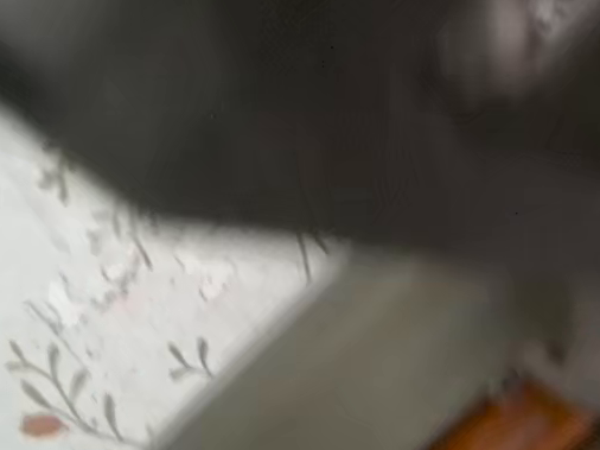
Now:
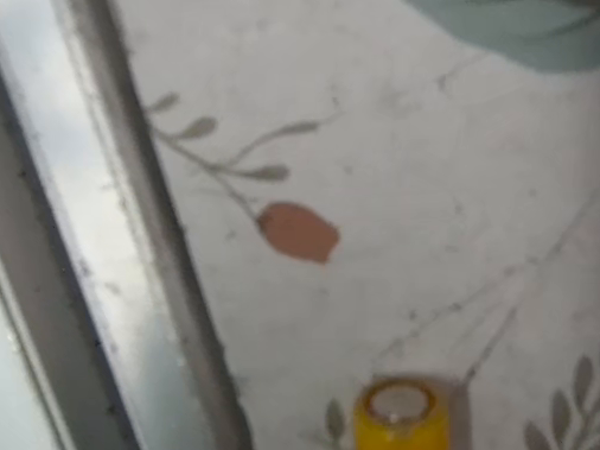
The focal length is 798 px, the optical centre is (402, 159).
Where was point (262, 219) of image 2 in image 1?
out of view
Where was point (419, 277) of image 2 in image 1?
out of view
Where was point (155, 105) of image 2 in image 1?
out of view
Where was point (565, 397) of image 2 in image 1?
out of view
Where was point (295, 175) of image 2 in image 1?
out of view
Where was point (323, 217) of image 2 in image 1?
out of view
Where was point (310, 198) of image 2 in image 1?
out of view
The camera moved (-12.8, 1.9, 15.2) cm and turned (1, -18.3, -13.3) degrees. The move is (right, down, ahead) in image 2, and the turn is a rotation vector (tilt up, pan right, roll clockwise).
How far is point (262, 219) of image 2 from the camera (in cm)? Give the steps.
Same point in image 1: out of view, so can't triangulate
Estimated depth ≈ 8.5 cm
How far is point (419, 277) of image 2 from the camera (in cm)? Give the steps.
Same point in image 1: out of view, so can't triangulate
Estimated depth ≈ 8.6 cm
